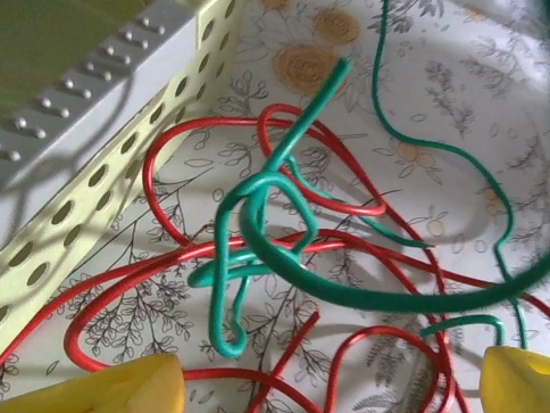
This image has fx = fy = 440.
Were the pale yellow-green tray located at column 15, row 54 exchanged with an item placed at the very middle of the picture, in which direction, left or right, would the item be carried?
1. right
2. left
2.
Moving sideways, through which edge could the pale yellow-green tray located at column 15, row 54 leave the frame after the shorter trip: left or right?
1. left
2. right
1.
